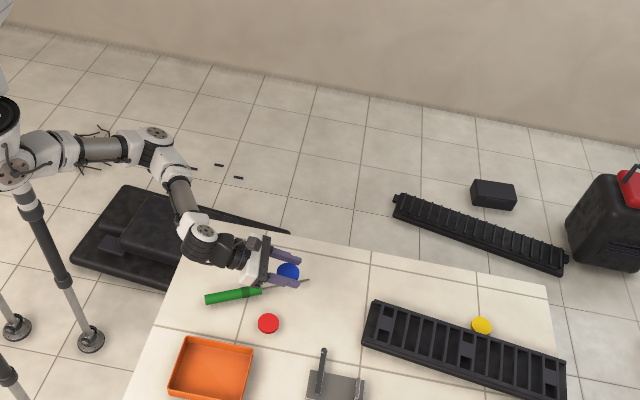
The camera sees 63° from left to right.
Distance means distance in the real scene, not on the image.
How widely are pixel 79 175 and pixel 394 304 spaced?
1.856 m

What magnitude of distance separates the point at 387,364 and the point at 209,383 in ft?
1.362

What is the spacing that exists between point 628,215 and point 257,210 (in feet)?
5.519

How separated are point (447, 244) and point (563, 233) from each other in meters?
0.661

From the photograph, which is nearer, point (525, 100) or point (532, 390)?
point (532, 390)

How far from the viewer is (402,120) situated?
3171 millimetres

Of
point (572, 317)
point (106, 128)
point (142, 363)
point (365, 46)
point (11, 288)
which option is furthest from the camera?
point (365, 46)

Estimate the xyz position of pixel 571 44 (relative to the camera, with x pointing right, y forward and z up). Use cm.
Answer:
(138.7, 285.9, 85.7)

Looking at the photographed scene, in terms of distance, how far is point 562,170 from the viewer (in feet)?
9.989

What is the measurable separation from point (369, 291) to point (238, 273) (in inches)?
13.67

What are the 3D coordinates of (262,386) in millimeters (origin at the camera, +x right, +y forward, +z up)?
(-129, 1161, -418)

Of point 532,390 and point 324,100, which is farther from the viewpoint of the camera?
point 324,100

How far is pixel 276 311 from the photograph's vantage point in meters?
1.293

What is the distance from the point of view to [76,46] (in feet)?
10.668

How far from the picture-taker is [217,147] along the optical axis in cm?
279.9

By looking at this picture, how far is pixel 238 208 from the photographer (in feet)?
8.293

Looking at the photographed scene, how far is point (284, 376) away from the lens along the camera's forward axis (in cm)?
118.3

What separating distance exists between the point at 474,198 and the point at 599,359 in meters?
0.934

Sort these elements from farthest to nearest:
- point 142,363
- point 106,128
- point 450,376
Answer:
point 106,128, point 450,376, point 142,363

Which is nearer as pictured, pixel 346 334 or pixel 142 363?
pixel 142 363

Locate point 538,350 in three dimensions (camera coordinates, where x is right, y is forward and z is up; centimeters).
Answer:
(55.4, 131.4, -38.2)

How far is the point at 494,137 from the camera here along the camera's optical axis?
10.416 feet

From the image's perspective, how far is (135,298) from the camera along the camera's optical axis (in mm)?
2131
